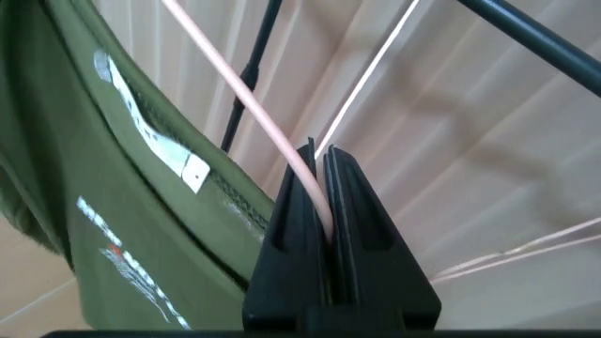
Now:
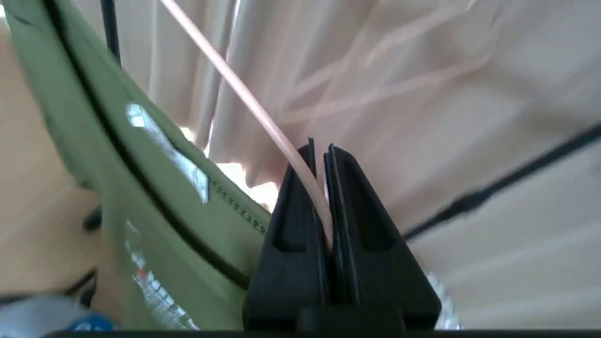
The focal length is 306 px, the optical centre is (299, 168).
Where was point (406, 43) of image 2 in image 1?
[499, 189]
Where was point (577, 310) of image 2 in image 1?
out of view
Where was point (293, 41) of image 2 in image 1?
[382, 163]
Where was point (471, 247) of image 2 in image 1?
out of view
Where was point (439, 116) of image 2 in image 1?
[525, 263]
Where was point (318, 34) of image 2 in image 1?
[410, 162]
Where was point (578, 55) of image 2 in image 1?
out of view
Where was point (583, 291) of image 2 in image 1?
out of view
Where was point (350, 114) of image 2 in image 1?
[425, 236]
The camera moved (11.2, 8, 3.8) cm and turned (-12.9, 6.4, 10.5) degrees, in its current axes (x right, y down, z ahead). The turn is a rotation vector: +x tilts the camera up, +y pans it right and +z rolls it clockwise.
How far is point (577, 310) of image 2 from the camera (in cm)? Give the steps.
Match in image 1: out of view, so can't triangulate
Depth ≈ 89.0 cm
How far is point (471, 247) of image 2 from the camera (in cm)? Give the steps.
Match in image 1: out of view, so can't triangulate
Depth ≈ 99.1 cm
